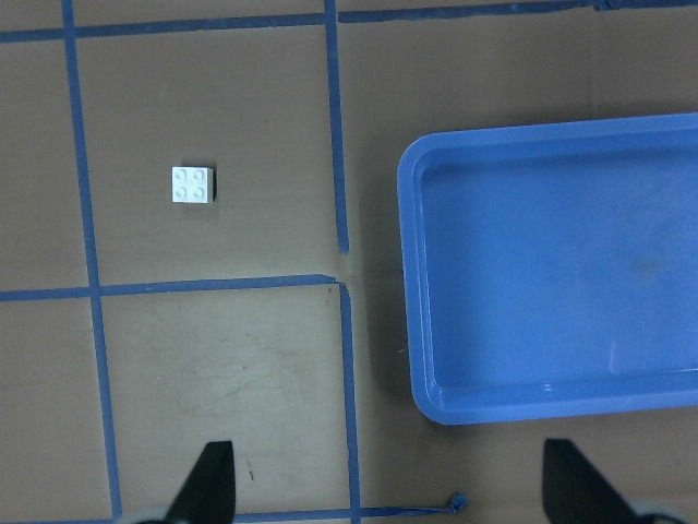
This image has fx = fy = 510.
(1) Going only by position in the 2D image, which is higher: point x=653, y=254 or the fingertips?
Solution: Point x=653, y=254 is higher in the 2D image.
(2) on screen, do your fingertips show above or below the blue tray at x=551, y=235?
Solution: The fingertips appear below the blue tray at x=551, y=235 in the image.
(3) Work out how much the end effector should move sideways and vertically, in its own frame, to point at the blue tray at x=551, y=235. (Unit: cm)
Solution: Go 17.4 cm right and 4.8 cm up.
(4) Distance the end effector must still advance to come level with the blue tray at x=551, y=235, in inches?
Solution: Estimated 12.9 in.
